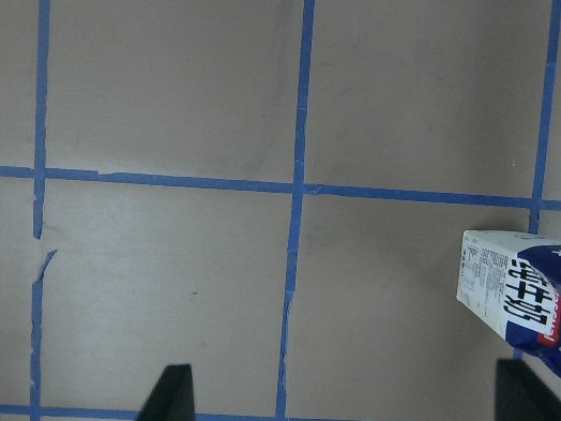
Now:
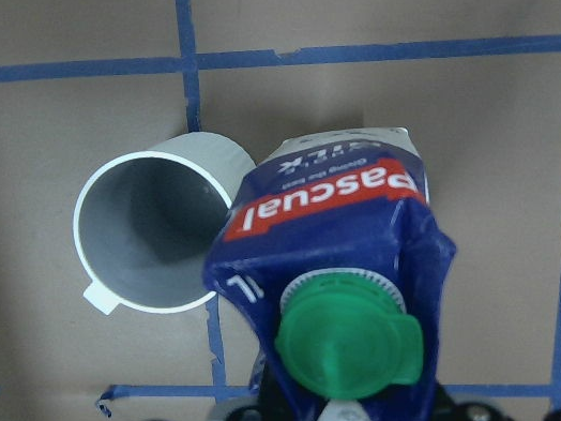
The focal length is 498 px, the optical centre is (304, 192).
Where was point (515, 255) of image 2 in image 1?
[251, 321]
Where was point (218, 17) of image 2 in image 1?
[63, 146]
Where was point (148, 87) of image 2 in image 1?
[9, 185]
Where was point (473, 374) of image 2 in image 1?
[222, 407]
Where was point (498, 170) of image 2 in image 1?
[240, 263]
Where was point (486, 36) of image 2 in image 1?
[234, 178]
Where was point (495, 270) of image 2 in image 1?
[237, 331]
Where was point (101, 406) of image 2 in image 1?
out of view
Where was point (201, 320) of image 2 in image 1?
[26, 354]
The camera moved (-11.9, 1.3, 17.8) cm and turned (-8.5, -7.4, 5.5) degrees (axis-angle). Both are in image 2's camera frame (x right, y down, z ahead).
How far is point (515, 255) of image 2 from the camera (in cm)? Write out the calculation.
Same point in image 1: (251, 321)
Lens distortion: small
Without the rotation = (251, 321) rotated by (8.5, 7.4, -5.5) degrees = (325, 245)
Parallax in x = 325 - 515 = -190 px
Pixels from centre = 325 - 304 = 21 px
Depth = (focal length · move right - pixels from centre · move ahead) / parallax = (498 · (-11.9) - 21 · 17.8) / (-190) = (-5926.2 - 373.8) / (-190) = -6300 / (-190) = 33.2 cm
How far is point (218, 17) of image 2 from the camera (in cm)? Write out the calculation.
Same point in image 1: (63, 146)
Lens distortion: small
Without the rotation = (63, 146) rotated by (8.5, 7.4, -5.5) degrees = (127, 94)
Parallax in x = 127 - 218 = -91 px
Pixels from centre = 127 - 304 = -177 px
Depth = (focal length · move right - pixels from centre · move ahead) / parallax = (498 · (-11.9) - (-177) · 17.8) / (-91) = (-5926.2 - (-3150.6)) / (-91) = -2775.6 / (-91) = 30.5 cm
